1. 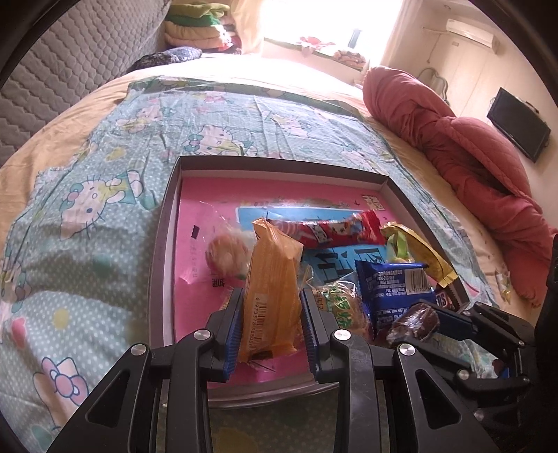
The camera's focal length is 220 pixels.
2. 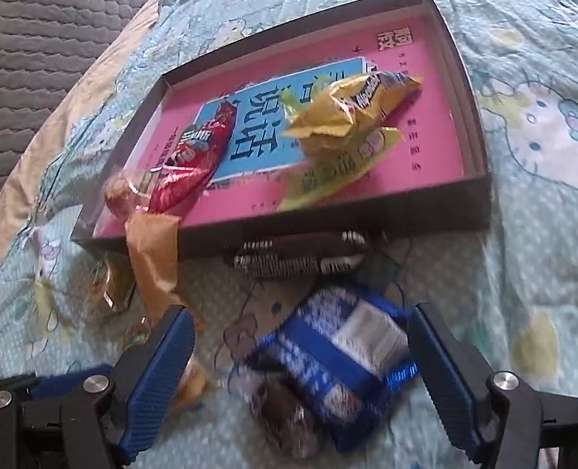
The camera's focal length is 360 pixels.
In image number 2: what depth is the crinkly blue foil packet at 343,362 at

approximately 135 millimeters

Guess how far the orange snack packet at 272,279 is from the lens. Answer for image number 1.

approximately 105 millimeters

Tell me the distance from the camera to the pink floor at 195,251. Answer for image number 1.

approximately 171 millimeters

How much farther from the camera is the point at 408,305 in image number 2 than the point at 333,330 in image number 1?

73 millimeters

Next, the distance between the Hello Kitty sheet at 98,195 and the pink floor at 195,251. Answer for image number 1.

approximately 139 millimeters

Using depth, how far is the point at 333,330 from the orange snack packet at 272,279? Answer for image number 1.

approximately 39 millimeters

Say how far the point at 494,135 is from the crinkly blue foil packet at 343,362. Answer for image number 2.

approximately 148 millimeters

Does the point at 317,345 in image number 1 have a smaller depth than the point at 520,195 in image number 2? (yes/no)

yes

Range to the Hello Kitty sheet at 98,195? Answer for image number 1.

approximately 173 millimeters

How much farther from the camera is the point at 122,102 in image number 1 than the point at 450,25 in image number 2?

70 millimeters

